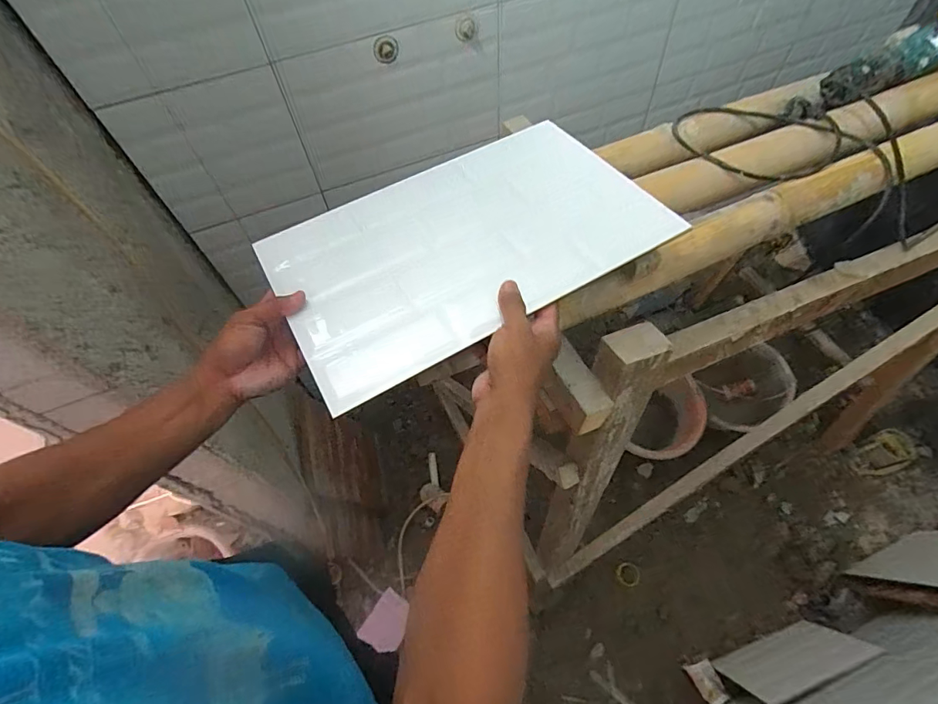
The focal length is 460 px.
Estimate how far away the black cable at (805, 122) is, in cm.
68.1
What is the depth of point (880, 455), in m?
1.26
